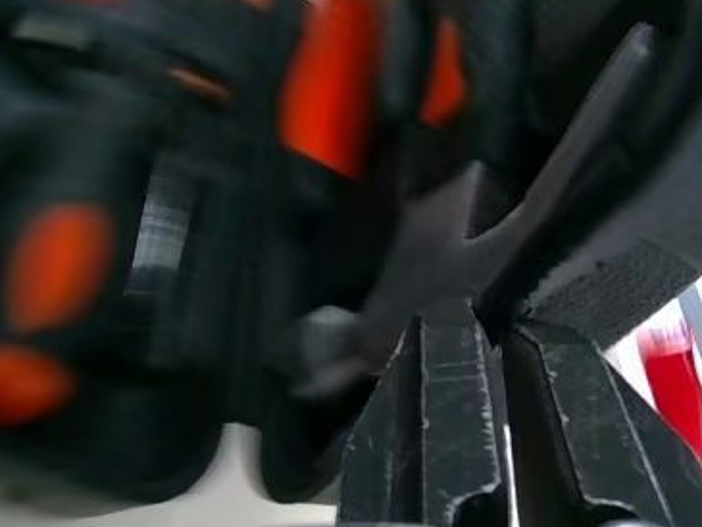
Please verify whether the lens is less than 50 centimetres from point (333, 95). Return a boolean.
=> True
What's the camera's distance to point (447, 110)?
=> Estimated at 16.1 centimetres.
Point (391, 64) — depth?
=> It's roughly 19.6 centimetres from the lens.
